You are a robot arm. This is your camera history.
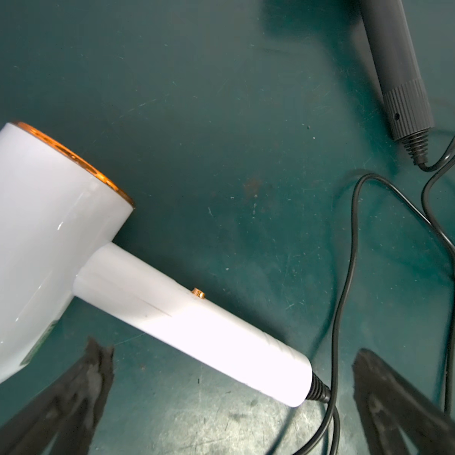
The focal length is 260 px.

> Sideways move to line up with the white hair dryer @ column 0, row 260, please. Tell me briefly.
98 millimetres to the left.
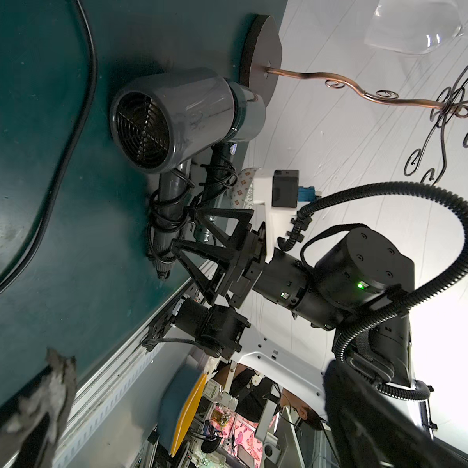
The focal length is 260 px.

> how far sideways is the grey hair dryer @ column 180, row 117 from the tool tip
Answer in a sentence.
My estimate is 14 millimetres to the left.
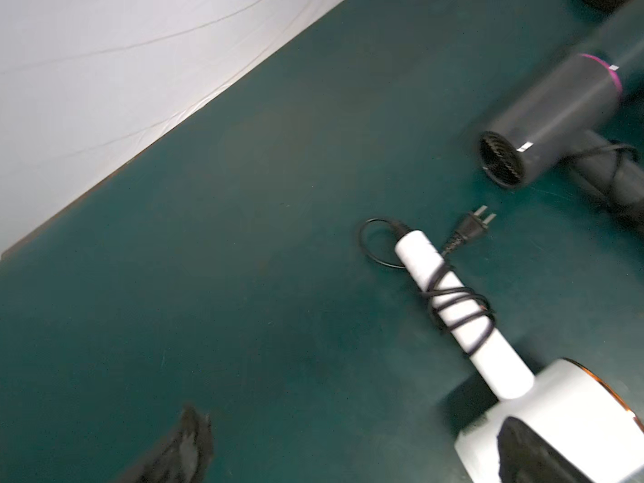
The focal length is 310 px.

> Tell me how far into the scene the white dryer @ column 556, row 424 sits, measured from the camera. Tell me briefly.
221 millimetres from the camera.
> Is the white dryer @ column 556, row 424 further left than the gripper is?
Nope
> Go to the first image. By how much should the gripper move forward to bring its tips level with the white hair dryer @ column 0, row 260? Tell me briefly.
Close to 28 millimetres.
